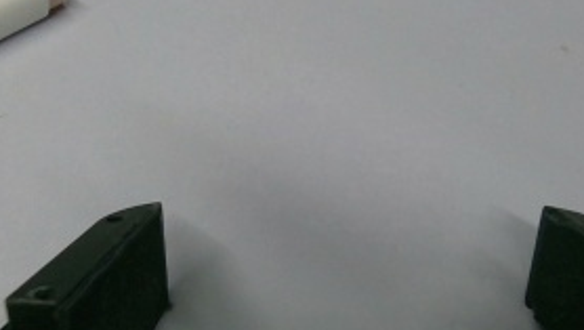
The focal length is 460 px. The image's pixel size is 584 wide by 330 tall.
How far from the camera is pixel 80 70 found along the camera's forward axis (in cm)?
13.7

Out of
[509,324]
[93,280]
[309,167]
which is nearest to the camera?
[93,280]

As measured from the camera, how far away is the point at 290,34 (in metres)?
0.14

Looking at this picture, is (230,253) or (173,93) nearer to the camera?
(230,253)

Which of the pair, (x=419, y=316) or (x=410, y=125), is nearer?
(x=419, y=316)

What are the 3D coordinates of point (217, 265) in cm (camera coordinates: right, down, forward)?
(-1.7, 2.3, 10.4)

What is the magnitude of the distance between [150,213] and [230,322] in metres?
0.03

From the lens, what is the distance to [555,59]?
137 millimetres

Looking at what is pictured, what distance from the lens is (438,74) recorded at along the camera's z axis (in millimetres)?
134

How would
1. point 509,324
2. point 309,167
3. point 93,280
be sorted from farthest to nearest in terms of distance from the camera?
point 309,167 > point 509,324 > point 93,280

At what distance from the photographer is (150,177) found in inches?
4.59

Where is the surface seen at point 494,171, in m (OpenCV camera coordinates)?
(0.052, 0.002, 0.116)

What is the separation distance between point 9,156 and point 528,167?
135 mm

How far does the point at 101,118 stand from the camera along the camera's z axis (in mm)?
127

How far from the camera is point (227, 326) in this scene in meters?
0.10

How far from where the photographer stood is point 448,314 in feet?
0.32

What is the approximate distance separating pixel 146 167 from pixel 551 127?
10.9 centimetres

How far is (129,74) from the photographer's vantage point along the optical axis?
5.34 inches

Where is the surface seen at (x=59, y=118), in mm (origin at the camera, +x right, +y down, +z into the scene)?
(-64, -13, 127)

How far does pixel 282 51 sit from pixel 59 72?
0.07 metres

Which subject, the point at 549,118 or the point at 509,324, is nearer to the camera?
the point at 509,324

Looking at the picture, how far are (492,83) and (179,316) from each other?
10.5 centimetres

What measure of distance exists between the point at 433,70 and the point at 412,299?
69mm
